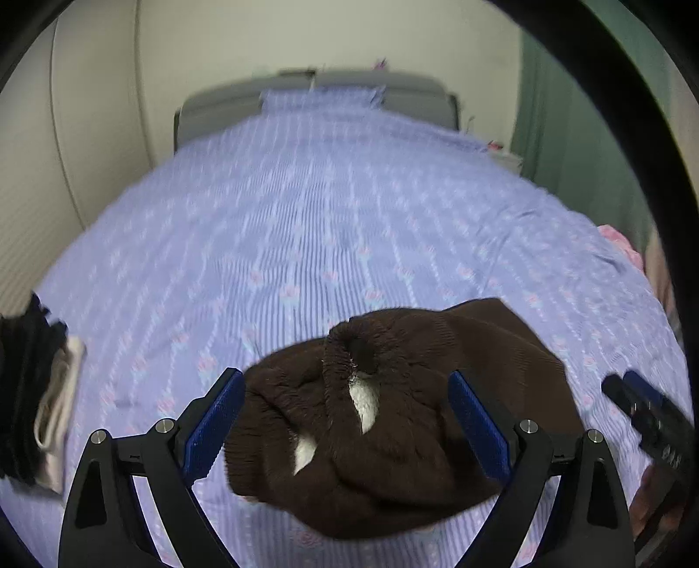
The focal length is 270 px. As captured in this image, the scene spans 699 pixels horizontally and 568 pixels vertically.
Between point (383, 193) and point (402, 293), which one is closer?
point (402, 293)

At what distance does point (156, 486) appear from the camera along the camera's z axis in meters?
0.040

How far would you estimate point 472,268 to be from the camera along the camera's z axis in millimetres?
372

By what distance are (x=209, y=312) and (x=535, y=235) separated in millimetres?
606

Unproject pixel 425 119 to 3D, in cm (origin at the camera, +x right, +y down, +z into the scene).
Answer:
(48.5, -105.5, 130.5)

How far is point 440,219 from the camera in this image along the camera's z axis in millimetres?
469

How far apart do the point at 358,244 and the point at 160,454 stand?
378 millimetres

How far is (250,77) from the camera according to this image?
4.112 ft

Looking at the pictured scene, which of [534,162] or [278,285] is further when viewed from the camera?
[534,162]

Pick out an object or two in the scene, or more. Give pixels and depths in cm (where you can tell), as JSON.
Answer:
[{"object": "grey headboard", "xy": [351, 78], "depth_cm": 122.9}, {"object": "lilac bedspread", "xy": [306, 219], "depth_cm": 45.9}, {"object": "dark brown knit pants", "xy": [393, 420]}]

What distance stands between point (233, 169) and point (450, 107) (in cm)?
144.7

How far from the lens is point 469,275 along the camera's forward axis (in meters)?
0.360

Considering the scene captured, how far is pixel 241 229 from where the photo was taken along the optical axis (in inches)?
17.26

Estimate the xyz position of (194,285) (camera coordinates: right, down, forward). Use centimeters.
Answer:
(-21.2, -1.7, 34.0)

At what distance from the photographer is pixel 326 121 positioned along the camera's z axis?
1.049 meters

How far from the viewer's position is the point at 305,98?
1.197m

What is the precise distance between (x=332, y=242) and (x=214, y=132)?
1.452 meters

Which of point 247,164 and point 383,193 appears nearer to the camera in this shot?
point 383,193
